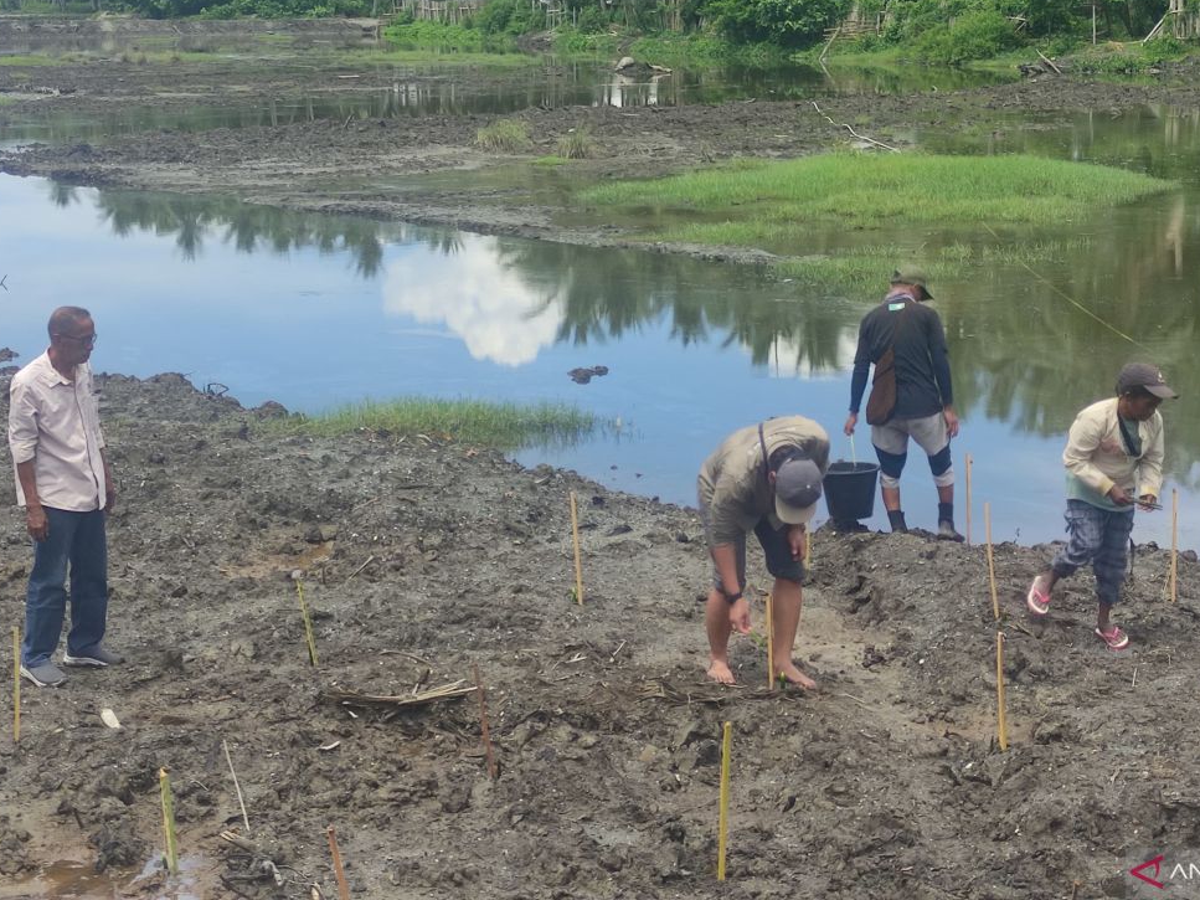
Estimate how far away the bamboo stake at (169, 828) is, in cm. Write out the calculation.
Opposite edges: (164, 767), (172, 874)
Real size: about 36.3 cm
Size in the image = sqrt((172 - 164)^2 + (874 - 767)^2) = 107 px
Focal length: about 1550 px
Distance = focal length * real size / size in the image = 1550 * 36.3 / 107 = 525.8 cm
